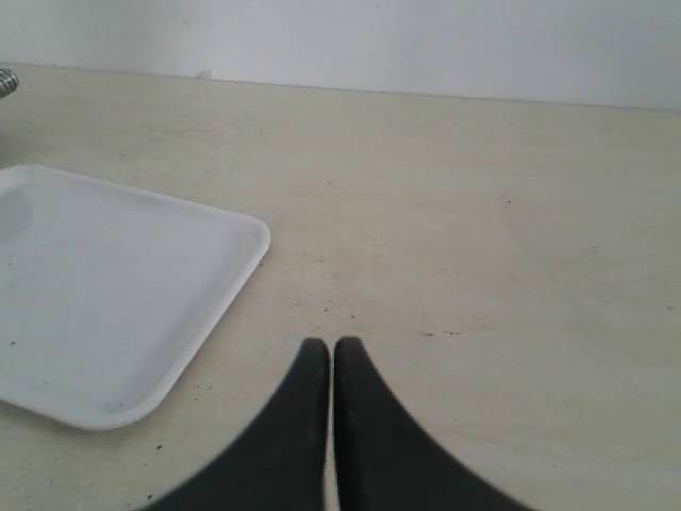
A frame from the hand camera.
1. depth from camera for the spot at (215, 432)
0.283 m
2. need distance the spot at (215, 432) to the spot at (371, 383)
0.218 m
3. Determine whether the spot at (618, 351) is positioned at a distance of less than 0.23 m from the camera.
nope
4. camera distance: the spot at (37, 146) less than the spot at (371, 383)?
nope
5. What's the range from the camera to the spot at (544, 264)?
0.402 m
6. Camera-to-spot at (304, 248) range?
0.407 m
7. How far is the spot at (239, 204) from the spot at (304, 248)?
0.083 m
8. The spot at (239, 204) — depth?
0.453 m
